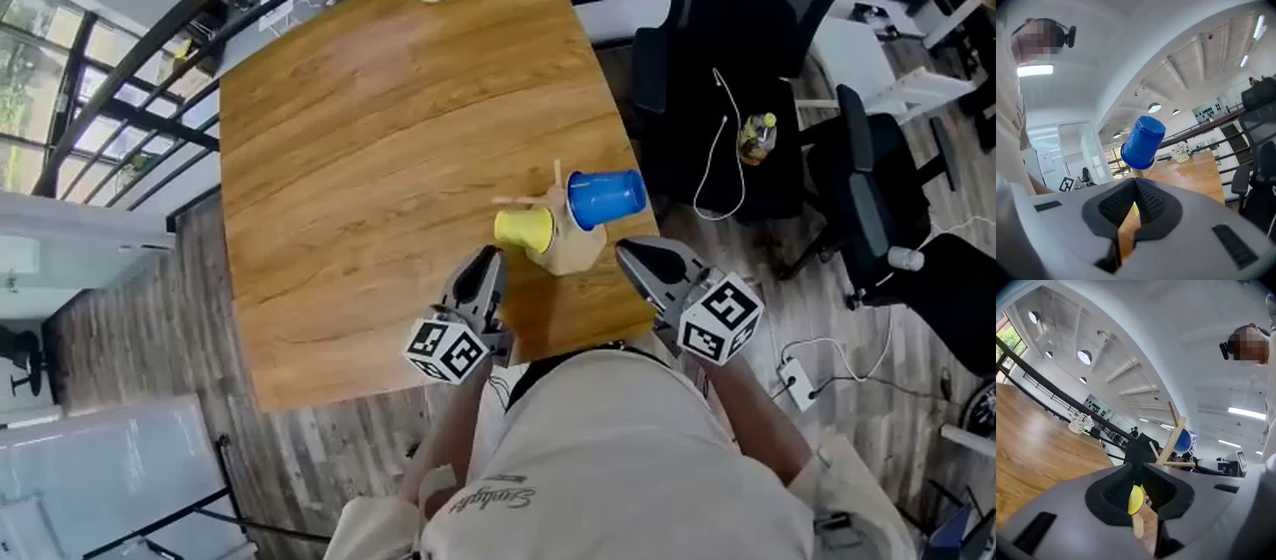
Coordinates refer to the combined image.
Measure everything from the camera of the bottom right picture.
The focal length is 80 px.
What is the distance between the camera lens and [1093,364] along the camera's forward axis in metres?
4.487

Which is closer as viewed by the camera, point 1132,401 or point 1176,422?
point 1176,422

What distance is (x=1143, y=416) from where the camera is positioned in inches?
280.49

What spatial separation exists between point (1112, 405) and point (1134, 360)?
4650mm

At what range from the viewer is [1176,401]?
1.902 m

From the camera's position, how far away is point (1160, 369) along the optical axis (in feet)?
4.565

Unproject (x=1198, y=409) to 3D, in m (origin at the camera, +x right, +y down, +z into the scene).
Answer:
(2.802, -0.487, 3.165)

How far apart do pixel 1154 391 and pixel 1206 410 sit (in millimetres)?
2543

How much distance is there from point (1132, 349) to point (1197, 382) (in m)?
2.545

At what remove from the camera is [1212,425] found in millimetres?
3286

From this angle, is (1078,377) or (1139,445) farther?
(1078,377)

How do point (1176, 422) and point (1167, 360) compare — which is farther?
point (1167, 360)

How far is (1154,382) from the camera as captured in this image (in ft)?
5.256

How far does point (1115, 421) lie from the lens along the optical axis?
22.801ft

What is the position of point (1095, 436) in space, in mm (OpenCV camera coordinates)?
(-524, 214, 984)

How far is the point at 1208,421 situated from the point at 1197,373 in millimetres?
2501

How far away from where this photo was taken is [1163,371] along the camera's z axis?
1454 millimetres
